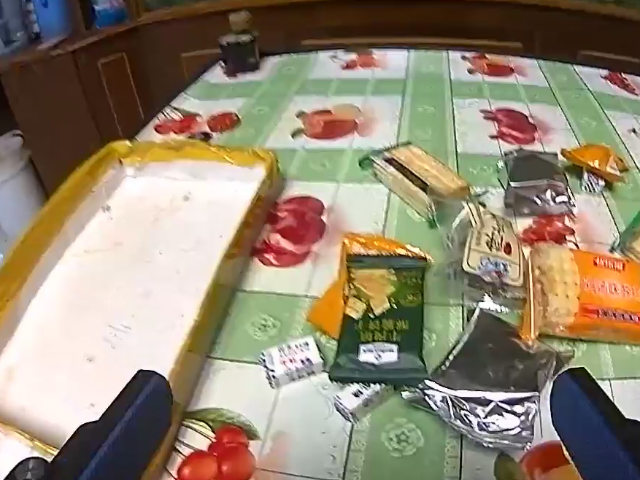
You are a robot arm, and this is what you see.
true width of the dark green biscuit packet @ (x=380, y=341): 0.05 metres
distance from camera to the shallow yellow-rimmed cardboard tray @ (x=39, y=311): 0.30 metres
